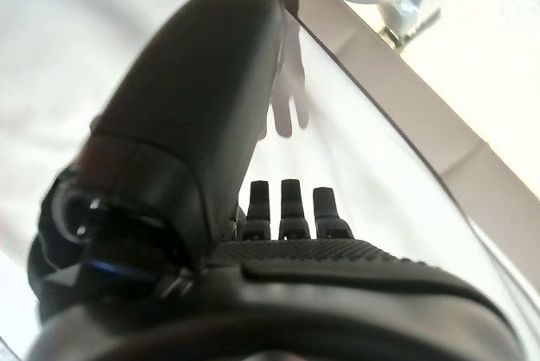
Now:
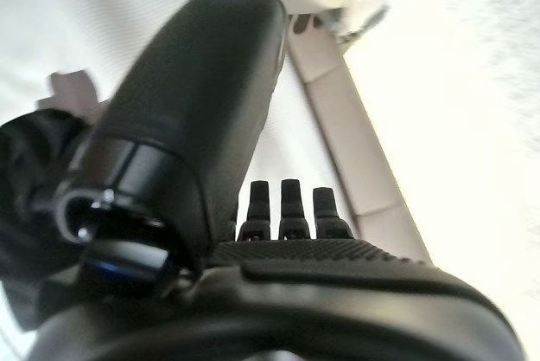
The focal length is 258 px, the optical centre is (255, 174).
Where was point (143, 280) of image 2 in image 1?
on the gripper
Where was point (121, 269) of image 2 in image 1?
on the gripper
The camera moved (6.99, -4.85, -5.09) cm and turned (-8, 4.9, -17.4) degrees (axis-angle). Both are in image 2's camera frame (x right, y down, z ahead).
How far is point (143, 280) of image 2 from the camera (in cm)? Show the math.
Same point in image 1: it moves with the camera, so can't triangulate
Depth by eye: about 5.0 cm
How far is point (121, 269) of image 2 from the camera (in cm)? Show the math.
Same point in image 1: it moves with the camera, so can't triangulate
Depth by eye: about 5.0 cm
